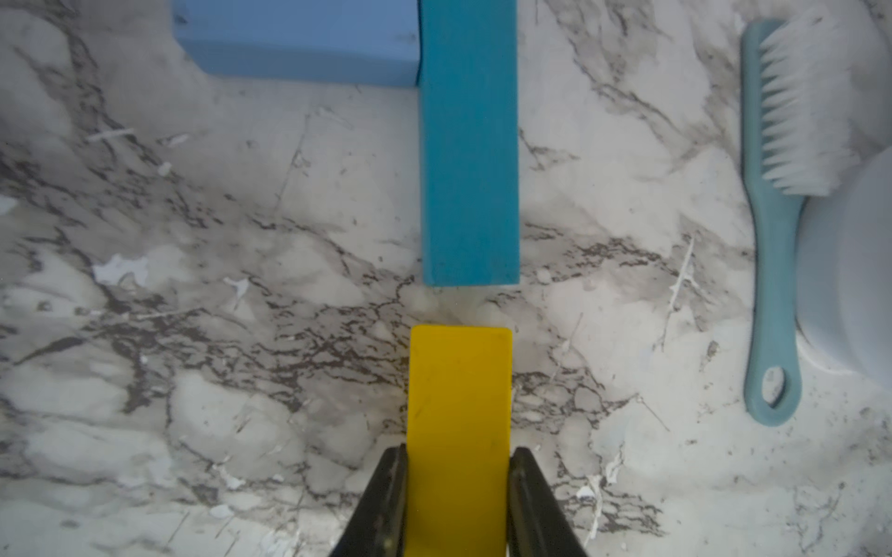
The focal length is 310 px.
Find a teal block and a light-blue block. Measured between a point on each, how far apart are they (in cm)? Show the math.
Teal block: pixel (470, 145), depth ≈ 9.2 cm
Light-blue block: pixel (298, 42), depth ≈ 8.2 cm
Difference in the image plane ≈ 5.0 cm
Depth difference = 9.2 − 8.2 = 1.0 cm
Straight-line distance = √(difference in the image plane² + depth difference²) = √(5.0² + 1.0²) = 5.1 cm
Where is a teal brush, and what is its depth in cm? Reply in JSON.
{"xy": [781, 242], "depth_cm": 13.5}
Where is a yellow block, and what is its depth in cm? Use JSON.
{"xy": [458, 386], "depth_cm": 8.2}
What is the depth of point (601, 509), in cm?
12.7
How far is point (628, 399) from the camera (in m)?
0.127
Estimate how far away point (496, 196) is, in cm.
9.4
